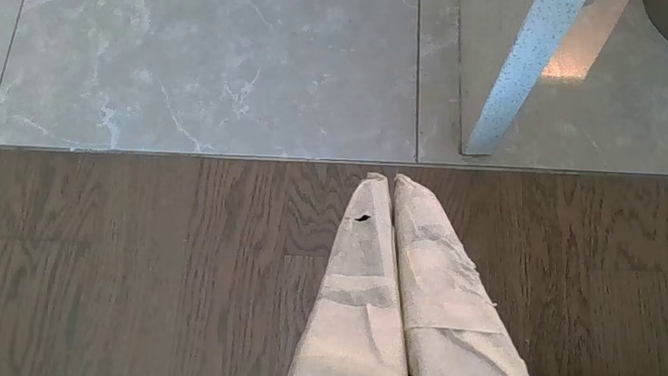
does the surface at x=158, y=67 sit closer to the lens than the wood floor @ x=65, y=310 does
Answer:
Nope
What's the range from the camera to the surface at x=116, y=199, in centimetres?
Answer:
Around 73.9 centimetres.
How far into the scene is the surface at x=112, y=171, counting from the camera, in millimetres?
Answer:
The depth is 754 millimetres.
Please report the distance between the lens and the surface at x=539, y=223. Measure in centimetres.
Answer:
That's 71.3 centimetres.
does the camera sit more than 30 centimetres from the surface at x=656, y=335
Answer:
Yep
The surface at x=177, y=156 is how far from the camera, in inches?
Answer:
About 29.9 inches from the camera.
